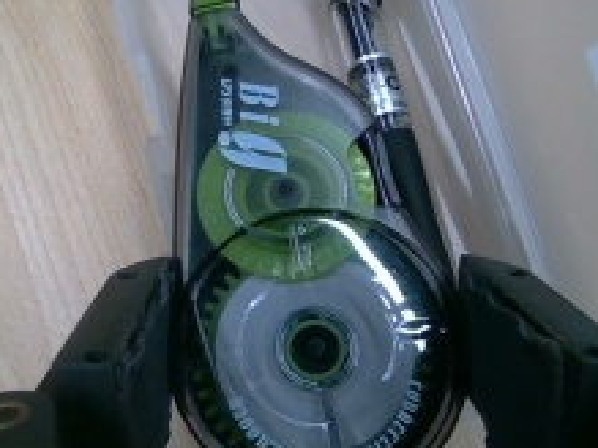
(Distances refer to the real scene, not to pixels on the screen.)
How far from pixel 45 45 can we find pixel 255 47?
0.08 meters

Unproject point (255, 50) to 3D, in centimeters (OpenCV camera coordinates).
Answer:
(-0.8, -2.9, 10.1)

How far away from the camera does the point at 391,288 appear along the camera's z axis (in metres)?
0.09

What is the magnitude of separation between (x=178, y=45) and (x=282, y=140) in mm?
72

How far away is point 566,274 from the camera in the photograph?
0.15 meters

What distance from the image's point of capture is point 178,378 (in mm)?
87

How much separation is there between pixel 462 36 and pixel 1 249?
12.9 cm

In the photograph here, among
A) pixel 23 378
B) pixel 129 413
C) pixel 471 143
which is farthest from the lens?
pixel 471 143

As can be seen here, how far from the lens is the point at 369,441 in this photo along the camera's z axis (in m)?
0.09

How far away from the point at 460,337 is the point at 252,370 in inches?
1.24

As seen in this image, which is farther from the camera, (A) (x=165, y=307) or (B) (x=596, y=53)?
(B) (x=596, y=53)

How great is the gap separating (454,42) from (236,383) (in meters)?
0.11

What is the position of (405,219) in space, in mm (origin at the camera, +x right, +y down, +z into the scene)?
(17, -1, 98)

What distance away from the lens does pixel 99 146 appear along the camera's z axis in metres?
0.15

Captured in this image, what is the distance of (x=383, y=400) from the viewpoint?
8.6cm

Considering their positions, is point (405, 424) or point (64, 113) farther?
point (64, 113)

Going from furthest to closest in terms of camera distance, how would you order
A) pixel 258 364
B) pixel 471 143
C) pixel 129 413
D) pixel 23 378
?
pixel 471 143, pixel 23 378, pixel 258 364, pixel 129 413

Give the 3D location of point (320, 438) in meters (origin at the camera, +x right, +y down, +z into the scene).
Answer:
(0.003, 0.031, 0.085)

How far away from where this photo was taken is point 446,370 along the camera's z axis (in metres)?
0.09

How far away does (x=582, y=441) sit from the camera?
7.0 cm

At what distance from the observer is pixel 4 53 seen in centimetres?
15.2

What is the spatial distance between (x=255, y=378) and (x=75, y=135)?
91 mm

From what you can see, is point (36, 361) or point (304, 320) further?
point (36, 361)
